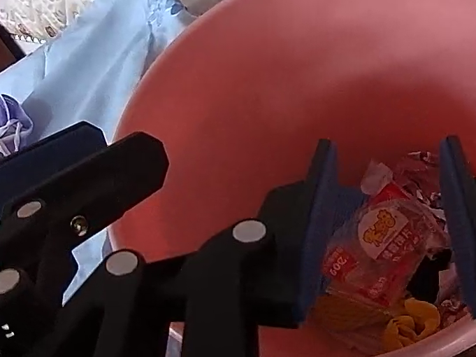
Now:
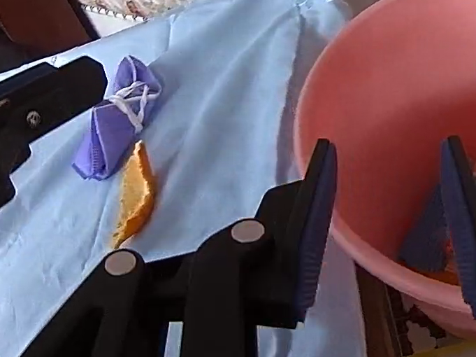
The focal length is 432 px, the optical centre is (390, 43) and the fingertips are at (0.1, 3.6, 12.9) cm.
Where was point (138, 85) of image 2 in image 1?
[11, 123]
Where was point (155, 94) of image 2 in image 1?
[27, 130]
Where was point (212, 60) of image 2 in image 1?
[75, 90]
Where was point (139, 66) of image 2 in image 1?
[12, 103]
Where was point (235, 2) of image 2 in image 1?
[96, 26]
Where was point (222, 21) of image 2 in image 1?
[84, 48]
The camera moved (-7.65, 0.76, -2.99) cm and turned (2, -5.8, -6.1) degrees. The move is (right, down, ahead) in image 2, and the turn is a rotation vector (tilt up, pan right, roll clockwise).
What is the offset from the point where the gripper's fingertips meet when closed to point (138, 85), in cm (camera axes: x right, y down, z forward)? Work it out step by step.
Match in image 1: (11, 123)
Lens distortion: too large to triangulate
Estimated depth ≈ 28.2 cm
Right of the camera ≈ -18.9 cm
Down from the camera ≈ 3.2 cm
From the fingertips = (right, down, depth) - fingertips = (-18.9, 3.2, 28.2) - (0.1, 3.6, 12.9) = (-19.0, -0.4, 15.3) cm
Between the fingers? no
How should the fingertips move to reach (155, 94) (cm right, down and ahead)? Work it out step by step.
Match in image 1: (27, 130)
Lens distortion: too large to triangulate
Estimated depth ≈ 28.4 cm
Right of the camera ≈ -17.4 cm
Down from the camera ≈ 3.8 cm
From the fingertips = (right, down, depth) - fingertips = (-17.4, 3.8, 28.4) - (0.1, 3.6, 12.9) = (-17.5, 0.2, 15.5) cm
Between the fingers? no
